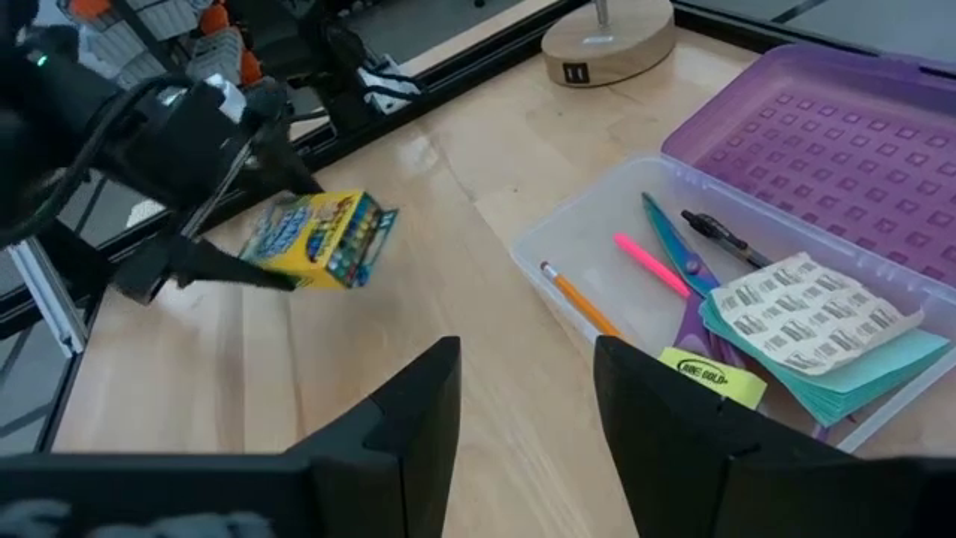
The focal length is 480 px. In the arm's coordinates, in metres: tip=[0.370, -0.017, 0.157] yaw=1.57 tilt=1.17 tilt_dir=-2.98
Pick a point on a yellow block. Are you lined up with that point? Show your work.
Yellow block: pixel (732, 381)
Spot straight below the gripper: below the picture
Error right in the picture ≈ 0.064 m
Error up in the picture ≈ 0.060 m
Picture right, in the arm's axes = (cos(yaw), sin(yaw)) = (cos(1.57), sin(1.57)) = (0.001, 1.000)
Picture up, in the arm's axes = (-sin(yaw), cos(yaw)) = (-1.000, 0.001)
Move = error right × picture right + error up × picture up = 0.064 × (0.001, 1.000) + 0.060 × (-1.000, 0.001) = (-0.060, 0.064) m
Goal = tip + move = (0.370, -0.017) + (-0.060, 0.064) = (0.310, 0.047) m
Length of the move = √((-0.060)² + 0.064²) = 0.088 m
Lined up (within 0.02 m)? 0.088 ≥ 0.02, so no
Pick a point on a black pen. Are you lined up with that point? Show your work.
Black pen: pixel (708, 226)
Spot straight below the gripper: below the picture
Error right in the picture ≈ 0.090 m
Error up in the picture ≈ 0.181 m
Picture right, in the arm's axes = (cos(yaw), sin(yaw)) = (cos(1.57), sin(1.57)) = (0.001, 1.000)
Picture up, in the arm's axes = (-sin(yaw), cos(yaw)) = (-1.000, 0.001)
Move = error right × picture right + error up × picture up = 0.090 × (0.001, 1.000) + 0.181 × (-1.000, 0.001) = (-0.181, 0.090) m
Goal = tip + move = (0.370, -0.017) + (-0.181, 0.090) = (0.189, 0.073) m
Length of the move = √((-0.181)² + 0.090²) = 0.202 m
Lined up (within 0.02 m)? 0.202 ≥ 0.02, so no
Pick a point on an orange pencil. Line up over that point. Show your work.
Orange pencil: pixel (575, 298)
Spot straight below the gripper: below the picture
Error right in the picture ≈ -0.004 m
Error up in the picture ≈ 0.149 m
Picture right, in the arm's axes = (cos(yaw), sin(yaw)) = (cos(1.57), sin(1.57)) = (0.001, 1.000)
Picture up, in the arm's axes = (-sin(yaw), cos(yaw)) = (-1.000, 0.001)
Move = error right × picture right + error up × picture up = -0.004 × (0.001, 1.000) + 0.149 × (-1.000, 0.001) = (-0.149, -0.004) m
Goal = tip + move = (0.370, -0.017) + (-0.149, -0.004) = (0.221, -0.021) m
Length of the move = √((-0.149)² + (-0.004)²) = 0.149 m
Lined up before moving (within 0.02 m)? 0.149 ≥ 0.02, so no
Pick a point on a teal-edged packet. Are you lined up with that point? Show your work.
Teal-edged packet: pixel (834, 393)
Spot straight below the gripper: below the picture
Error right in the picture ≈ 0.098 m
Error up in the picture ≈ 0.042 m
Picture right, in the arm's axes = (cos(yaw), sin(yaw)) = (cos(1.57), sin(1.57)) = (0.001, 1.000)
Picture up, in the arm's axes = (-sin(yaw), cos(yaw)) = (-1.000, 0.001)
Move = error right × picture right + error up × picture up = 0.098 × (0.001, 1.000) + 0.042 × (-1.000, 0.001) = (-0.042, 0.098) m
Goal = tip + move = (0.370, -0.017) + (-0.042, 0.098) = (0.328, 0.081) m
Length of the move = √((-0.042)² + 0.098²) = 0.107 m
Lined up (within 0.02 m)? 0.107 ≥ 0.02, so no
